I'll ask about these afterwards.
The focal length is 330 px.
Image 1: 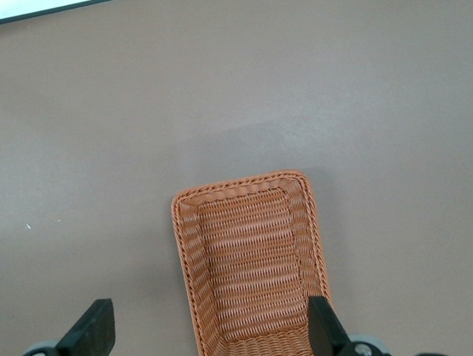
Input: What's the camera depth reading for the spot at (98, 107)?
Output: around 63.1 centimeters
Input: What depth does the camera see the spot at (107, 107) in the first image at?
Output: around 63.0 centimeters
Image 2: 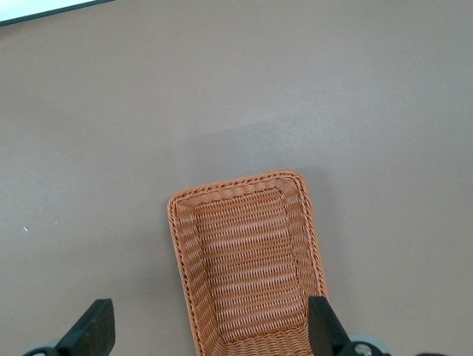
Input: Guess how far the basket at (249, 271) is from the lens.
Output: around 62.6 centimeters
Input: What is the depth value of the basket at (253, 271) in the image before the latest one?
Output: around 62.5 centimeters
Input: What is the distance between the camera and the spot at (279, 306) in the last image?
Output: around 62.6 centimeters
